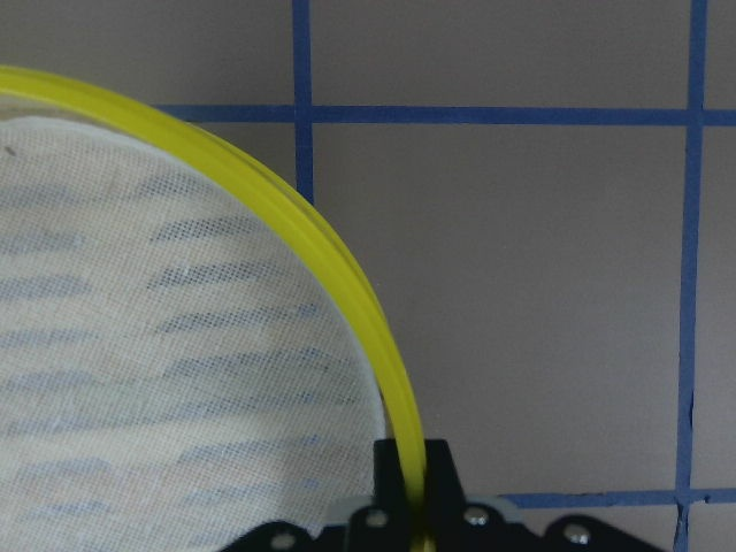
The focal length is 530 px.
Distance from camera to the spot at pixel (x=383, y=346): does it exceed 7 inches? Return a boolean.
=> false
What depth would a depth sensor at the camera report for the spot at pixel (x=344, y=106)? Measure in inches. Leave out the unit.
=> 12.2
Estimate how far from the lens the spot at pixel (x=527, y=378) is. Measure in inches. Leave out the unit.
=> 12.9
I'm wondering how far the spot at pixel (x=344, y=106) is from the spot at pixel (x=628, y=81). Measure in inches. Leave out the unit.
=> 6.7
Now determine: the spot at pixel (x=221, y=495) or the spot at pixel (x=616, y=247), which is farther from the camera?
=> spot at pixel (x=616, y=247)
